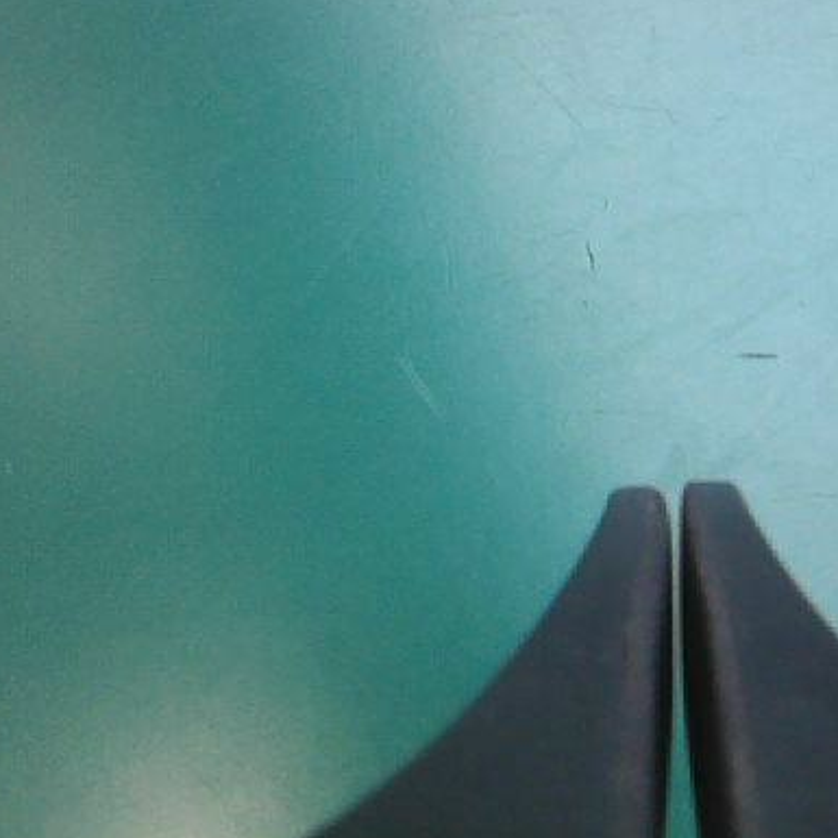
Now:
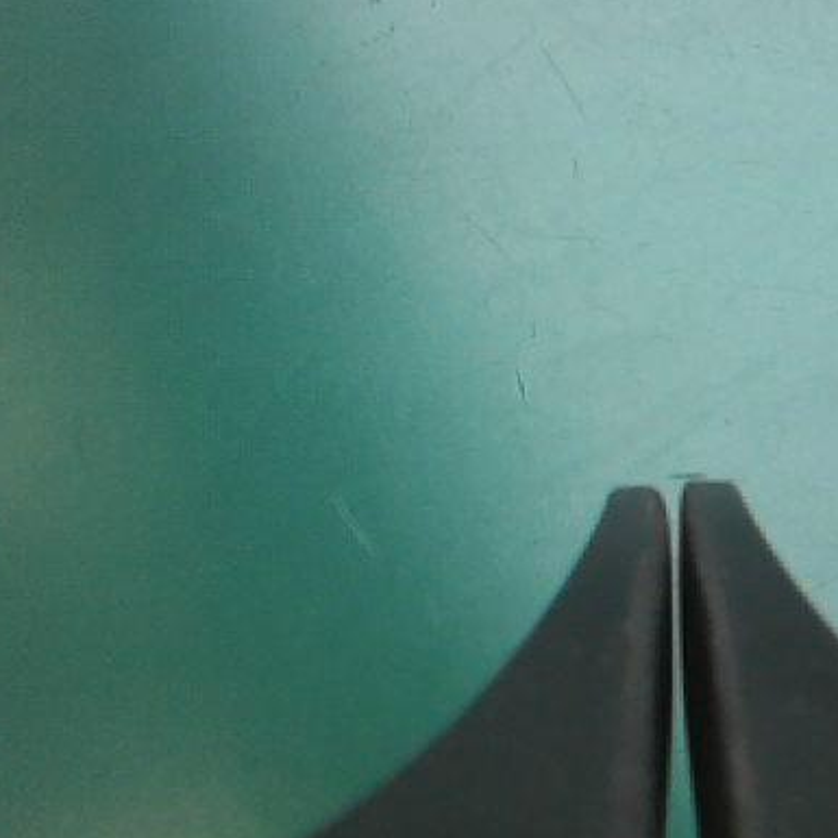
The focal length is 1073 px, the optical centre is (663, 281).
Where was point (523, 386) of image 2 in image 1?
[592, 257]
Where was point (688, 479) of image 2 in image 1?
[758, 360]
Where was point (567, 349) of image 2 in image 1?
[638, 222]
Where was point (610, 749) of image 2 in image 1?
on the gripper
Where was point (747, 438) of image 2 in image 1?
[821, 321]
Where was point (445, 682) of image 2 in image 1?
[506, 544]
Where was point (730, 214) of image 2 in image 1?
[813, 90]
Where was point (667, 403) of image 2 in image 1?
[739, 282]
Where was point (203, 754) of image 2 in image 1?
[268, 598]
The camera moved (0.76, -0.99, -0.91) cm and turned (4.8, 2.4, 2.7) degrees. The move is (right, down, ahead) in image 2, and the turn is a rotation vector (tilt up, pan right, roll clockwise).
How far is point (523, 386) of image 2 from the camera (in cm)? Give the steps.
Same point in image 1: (592, 257)
Lens distortion: small
Corrected for the turn = (592, 257) rotated by (-4.8, -2.4, -2.7) degrees = (548, 351)
Disparity in y = 351 - 386 = -35 px
Pixels from centre = 351 - 281 = 70 px
Depth = (focal length * move down - pixels from centre * move ahead) / disparity = (1073 * (-0.99) - 70 * (-0.91)) / (-35) = (-1062.27 - (-63.7)) / (-35) = -998.57 / (-35) = 28.5 cm
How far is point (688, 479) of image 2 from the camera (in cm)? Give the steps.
Same point in image 1: (758, 360)
Lens distortion: small
Corrected for the turn = (758, 360) rotated by (-4.8, -2.4, -2.7) degrees = (719, 447)
Disparity in y = 447 - 479 = -32 px
Pixels from centre = 447 - 281 = 166 px
Depth = (focal length * move down - pixels from centre * move ahead) / disparity = (1073 * (-0.99) - 166 * (-0.91)) / (-32) = (-1062.27 - (-151.06)) / (-32) = -911.21 / (-32) = 28.5 cm
